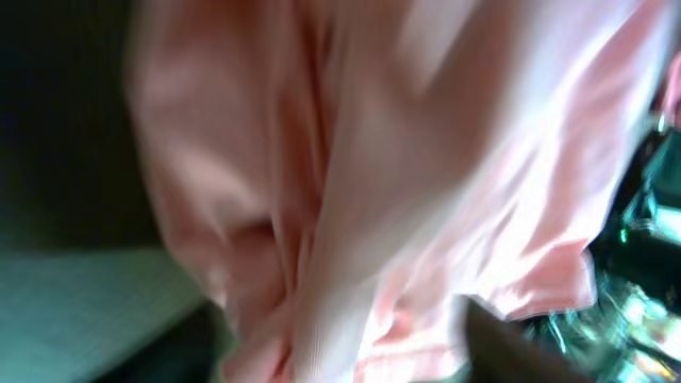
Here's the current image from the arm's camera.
is the spot at pixel (610, 231) behind the spot at pixel (152, 211) depth-wise
True or false?
=> true
Find the distance between the spot at pixel (185, 365) and the camera. Use centimeters.
=> about 7.1 cm
How far off is the spot at pixel (80, 49) from the spot at pixel (152, 211), in centimeters?
=> about 4.1 cm
distance the spot at pixel (610, 231) and the spot at pixel (128, 85)
Use centimeters.
=> about 47.7 cm
Report the depth value at the spot at pixel (57, 146). Use centimeters.
=> about 7.7 cm
In this picture, how far from the camera is the spot at pixel (80, 49), in centimeters?
=> about 7.4 cm
